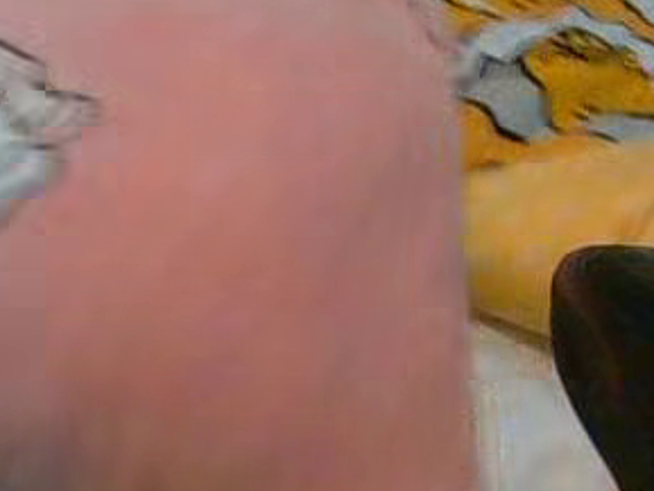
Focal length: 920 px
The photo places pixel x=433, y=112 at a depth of 32.1 cm.
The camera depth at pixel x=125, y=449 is 21.1 cm.
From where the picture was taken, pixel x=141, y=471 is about 21.1 cm away.
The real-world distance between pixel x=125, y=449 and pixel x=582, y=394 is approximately 13.2 cm.
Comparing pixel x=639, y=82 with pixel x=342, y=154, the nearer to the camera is pixel x=342, y=154.
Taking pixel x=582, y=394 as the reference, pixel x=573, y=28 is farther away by 53.7 cm.
